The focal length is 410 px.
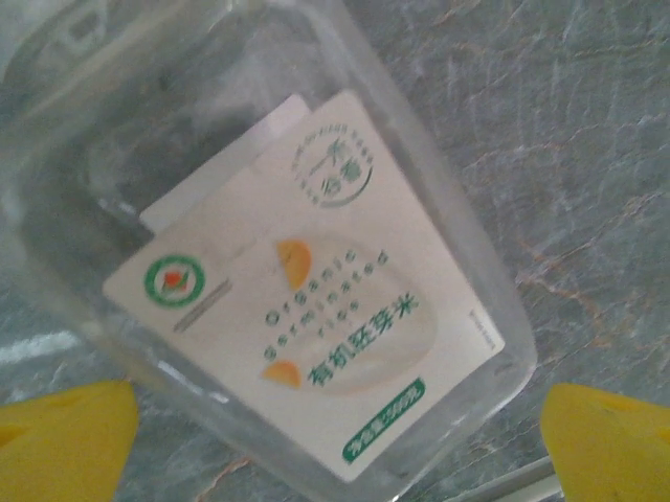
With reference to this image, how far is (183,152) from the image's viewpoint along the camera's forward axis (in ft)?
0.39

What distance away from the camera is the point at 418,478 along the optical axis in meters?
0.21

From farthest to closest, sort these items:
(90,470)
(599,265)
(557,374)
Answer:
1. (557,374)
2. (599,265)
3. (90,470)

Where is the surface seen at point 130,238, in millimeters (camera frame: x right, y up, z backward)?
(-63, 3, -123)

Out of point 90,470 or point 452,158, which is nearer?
point 90,470

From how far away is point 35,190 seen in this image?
0.11 m

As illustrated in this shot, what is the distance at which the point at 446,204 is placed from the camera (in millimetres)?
159

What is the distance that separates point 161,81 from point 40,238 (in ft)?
0.18

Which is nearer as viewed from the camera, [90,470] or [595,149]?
[90,470]

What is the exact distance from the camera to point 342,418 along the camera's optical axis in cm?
10.6

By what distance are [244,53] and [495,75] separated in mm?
89

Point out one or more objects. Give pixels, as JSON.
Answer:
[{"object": "clear white-labelled bottle", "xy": [315, 303]}]

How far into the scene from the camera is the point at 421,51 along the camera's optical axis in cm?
13.4

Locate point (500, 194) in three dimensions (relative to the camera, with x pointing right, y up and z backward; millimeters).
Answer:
(66, 22, -166)

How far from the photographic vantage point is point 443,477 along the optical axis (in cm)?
22.0

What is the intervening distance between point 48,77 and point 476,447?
243mm

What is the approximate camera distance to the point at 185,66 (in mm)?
112

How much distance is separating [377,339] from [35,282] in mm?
100
